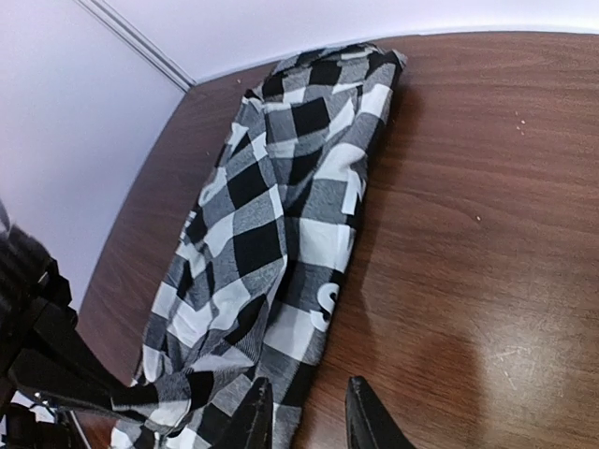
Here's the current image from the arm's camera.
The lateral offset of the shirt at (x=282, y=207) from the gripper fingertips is 21 mm to the left.
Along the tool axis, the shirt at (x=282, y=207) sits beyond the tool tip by 197 mm.
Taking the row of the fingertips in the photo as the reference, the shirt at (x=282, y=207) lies above it.
